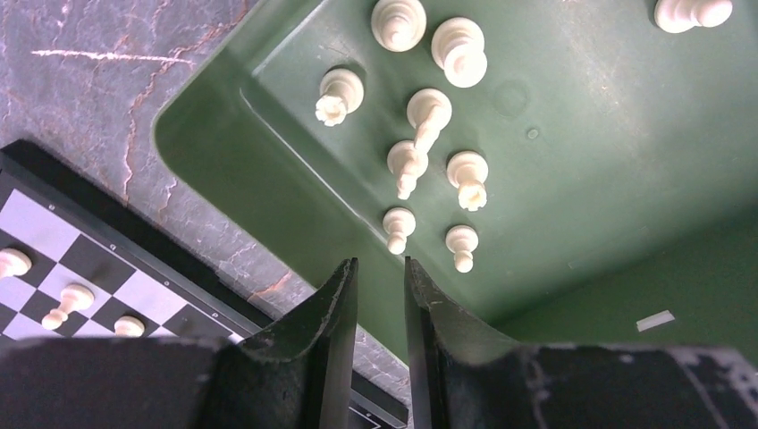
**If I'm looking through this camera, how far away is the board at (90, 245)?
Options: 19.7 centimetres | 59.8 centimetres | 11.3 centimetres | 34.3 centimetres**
19.7 centimetres

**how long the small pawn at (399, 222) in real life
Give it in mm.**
21 millimetres

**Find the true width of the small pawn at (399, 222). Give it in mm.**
14 millimetres

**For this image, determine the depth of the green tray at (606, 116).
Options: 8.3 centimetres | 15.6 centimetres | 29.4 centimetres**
15.6 centimetres

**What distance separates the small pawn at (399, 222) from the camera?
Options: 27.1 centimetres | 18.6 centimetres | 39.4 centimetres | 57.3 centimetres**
18.6 centimetres

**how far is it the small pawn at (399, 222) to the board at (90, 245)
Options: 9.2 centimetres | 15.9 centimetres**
15.9 centimetres

